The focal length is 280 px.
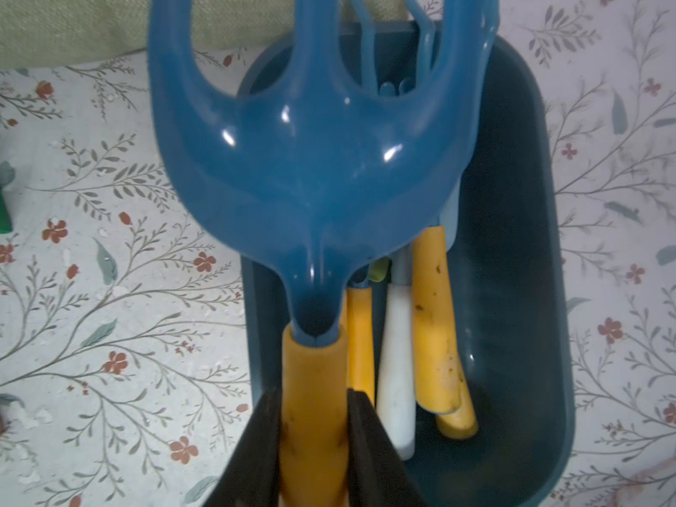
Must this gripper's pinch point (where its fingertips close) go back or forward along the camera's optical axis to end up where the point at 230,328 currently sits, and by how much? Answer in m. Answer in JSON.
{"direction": "forward", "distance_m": 0.102}

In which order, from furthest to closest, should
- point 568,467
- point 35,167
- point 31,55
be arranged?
point 568,467, point 35,167, point 31,55

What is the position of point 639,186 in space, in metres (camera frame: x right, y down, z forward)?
(0.237, -0.050, 0.246)

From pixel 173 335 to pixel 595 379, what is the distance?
1.047 ft

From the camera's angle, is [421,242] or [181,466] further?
[181,466]

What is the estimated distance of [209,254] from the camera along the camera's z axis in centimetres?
19.6

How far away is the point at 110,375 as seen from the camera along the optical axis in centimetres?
18.5

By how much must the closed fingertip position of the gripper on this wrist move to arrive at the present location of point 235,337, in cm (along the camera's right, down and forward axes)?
(-6.6, 0.7, 10.3)

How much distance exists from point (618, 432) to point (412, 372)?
7.20 inches

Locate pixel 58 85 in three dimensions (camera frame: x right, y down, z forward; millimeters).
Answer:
(-200, -112, 183)

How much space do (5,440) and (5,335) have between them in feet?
0.216

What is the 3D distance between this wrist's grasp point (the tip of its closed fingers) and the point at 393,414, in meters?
0.107

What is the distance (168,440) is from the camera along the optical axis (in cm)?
19.0

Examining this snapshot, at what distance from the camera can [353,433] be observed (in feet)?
0.256

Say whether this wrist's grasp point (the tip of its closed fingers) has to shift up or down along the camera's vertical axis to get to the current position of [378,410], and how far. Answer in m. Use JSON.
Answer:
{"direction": "down", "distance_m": 0.045}

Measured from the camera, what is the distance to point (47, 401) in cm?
17.9

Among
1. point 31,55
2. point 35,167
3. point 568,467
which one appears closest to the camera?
point 31,55

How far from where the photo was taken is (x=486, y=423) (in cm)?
19.2

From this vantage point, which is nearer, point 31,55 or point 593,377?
point 31,55

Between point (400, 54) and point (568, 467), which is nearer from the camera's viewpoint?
point (400, 54)

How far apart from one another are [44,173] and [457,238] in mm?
302

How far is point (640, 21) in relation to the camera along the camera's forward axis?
249mm

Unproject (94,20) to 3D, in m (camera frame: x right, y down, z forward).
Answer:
(-0.119, -0.107, 0.126)

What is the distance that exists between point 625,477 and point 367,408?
286mm

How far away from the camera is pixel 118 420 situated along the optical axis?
0.186m

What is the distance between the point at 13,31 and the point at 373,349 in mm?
257

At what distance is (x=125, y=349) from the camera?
7.36 inches
